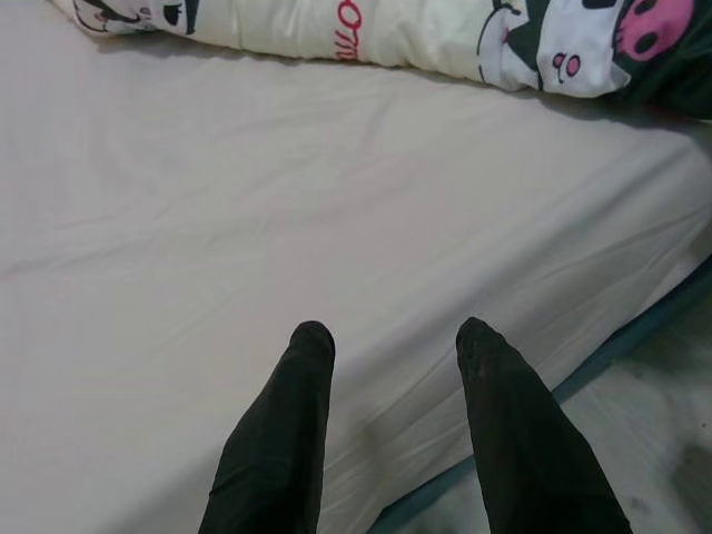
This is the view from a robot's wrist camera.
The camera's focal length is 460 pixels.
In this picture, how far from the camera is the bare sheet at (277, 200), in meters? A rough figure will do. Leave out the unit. 0.30
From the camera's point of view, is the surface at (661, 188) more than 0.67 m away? No.
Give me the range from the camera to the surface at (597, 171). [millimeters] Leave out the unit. 265
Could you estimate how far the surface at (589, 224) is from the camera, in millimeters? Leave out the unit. 264
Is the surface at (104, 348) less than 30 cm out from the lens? Yes.
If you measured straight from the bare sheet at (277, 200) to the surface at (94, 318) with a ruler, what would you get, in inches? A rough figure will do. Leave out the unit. 5
